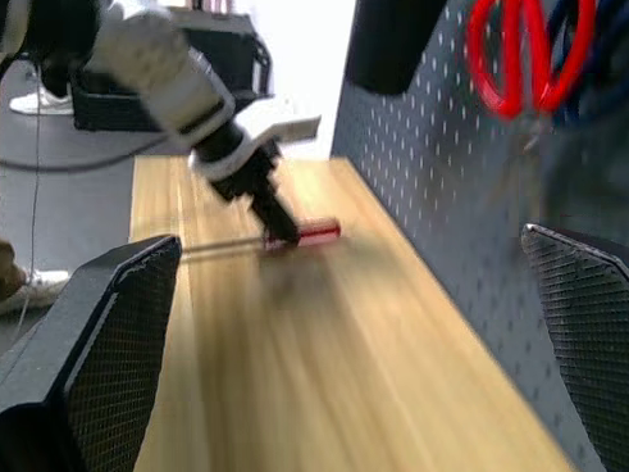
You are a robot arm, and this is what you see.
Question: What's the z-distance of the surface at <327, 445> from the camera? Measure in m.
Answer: I'd estimate 0.330 metres.

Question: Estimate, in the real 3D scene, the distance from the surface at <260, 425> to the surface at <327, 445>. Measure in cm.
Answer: My estimate is 4.5 centimetres.

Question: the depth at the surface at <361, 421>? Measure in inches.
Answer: I'd estimate 13.7 inches.

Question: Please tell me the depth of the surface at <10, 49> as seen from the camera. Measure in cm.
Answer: 29.7 centimetres.

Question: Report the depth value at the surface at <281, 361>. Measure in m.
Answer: 0.386 metres from the camera.

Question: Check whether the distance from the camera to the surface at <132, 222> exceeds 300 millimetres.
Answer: Yes.

